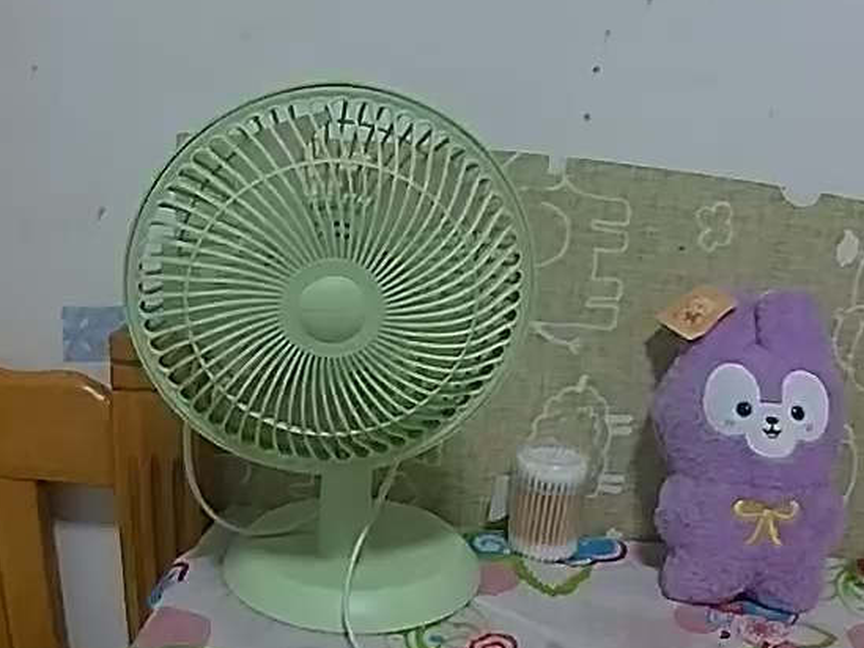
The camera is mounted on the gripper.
If a loop walks image rows from top to bottom, which of the purple plush toy or the green desk fan does it hit first? Answer in JSON.
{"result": "the green desk fan"}
If the camera rolled a full turn around its lens axis, which side of the image would the purple plush toy be on, left or right? Answer in JSON.
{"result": "right"}
Suppose the green desk fan leans over sideways onto the purple plush toy. Which side of the green desk fan should be propped, right or left, camera's view? Answer in JSON.
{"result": "right"}
